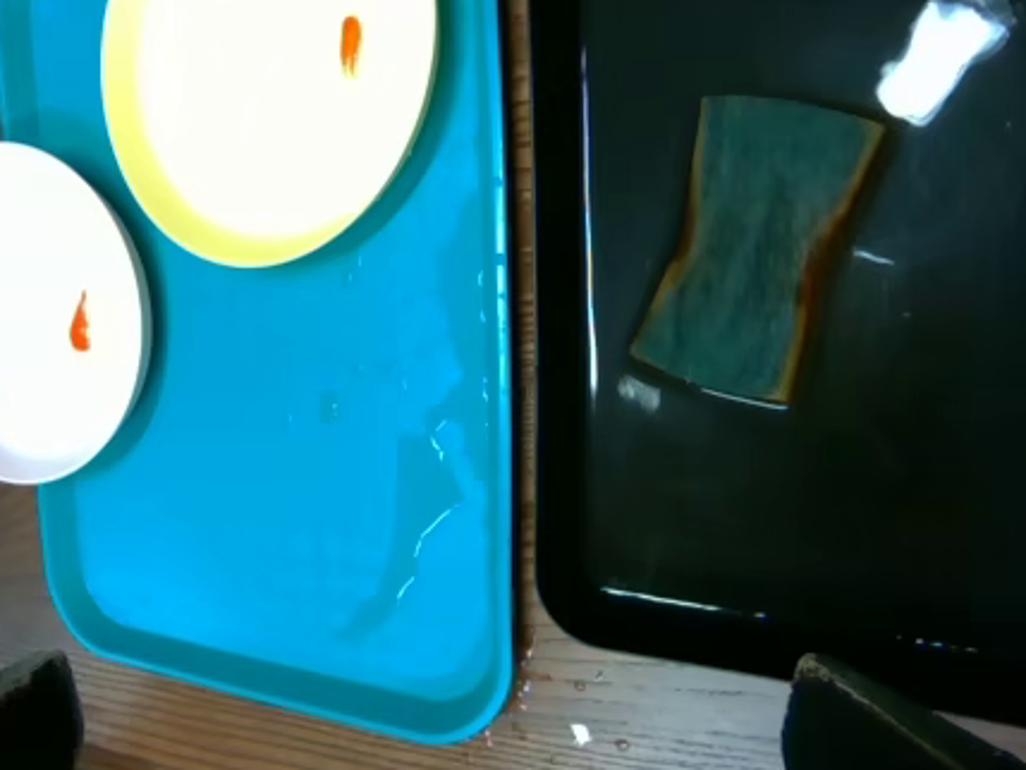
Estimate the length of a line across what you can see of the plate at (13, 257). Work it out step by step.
Real size ≈ 19.0 cm
Edge pixels: (16, 144), (16, 481)
Size in the image = 481 - 144 = 337 px
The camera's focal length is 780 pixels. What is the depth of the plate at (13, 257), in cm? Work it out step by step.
Distance = focal length · real size / size in the image = 780 · 19.0 / 337 = 44.0 cm
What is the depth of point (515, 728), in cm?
34.4
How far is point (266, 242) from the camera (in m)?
0.36
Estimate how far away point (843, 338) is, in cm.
25.7
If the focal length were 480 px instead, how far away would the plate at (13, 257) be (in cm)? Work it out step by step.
Distance = focal length · real size / size in the image = 480 · 19.0 / 337 = 27.1 cm
